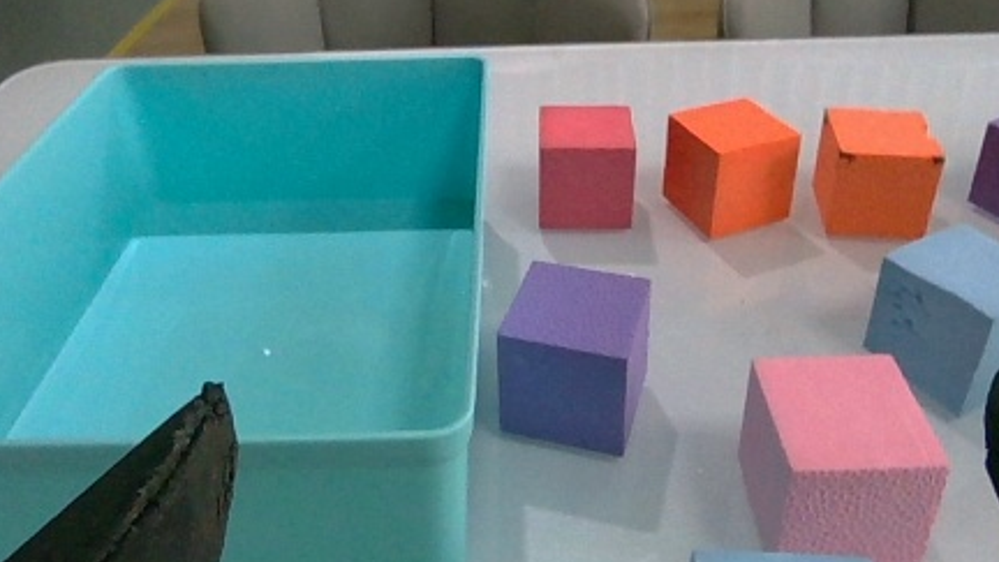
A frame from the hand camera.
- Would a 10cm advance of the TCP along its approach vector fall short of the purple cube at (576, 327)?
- Yes.
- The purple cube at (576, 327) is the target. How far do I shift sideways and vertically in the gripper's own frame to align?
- Right: 2.5cm; down: 18.7cm.
